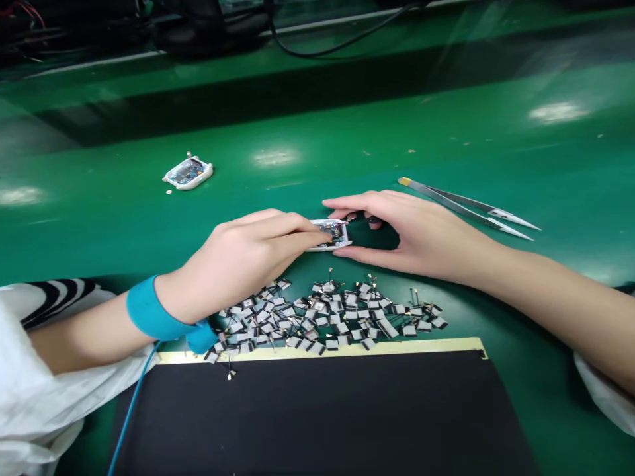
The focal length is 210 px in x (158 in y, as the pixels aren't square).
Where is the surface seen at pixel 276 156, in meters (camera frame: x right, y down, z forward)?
(-0.048, -0.125, 0.236)

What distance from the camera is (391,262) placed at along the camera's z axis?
0.158 m

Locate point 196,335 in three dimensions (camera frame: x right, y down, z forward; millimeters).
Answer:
(-86, 93, 135)

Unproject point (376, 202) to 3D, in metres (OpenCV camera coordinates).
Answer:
(0.039, -0.031, 0.145)

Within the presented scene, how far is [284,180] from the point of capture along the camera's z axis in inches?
8.70

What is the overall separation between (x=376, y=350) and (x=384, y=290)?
0.185 feet

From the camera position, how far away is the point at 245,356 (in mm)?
144

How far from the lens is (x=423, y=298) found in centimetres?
17.0

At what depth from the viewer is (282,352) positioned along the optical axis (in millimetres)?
146

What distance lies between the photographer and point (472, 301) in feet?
0.554

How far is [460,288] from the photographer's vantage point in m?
0.172

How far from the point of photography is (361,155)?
0.238 meters

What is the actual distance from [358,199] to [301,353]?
0.154m

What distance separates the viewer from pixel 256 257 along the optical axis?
110 mm

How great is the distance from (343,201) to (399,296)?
110mm
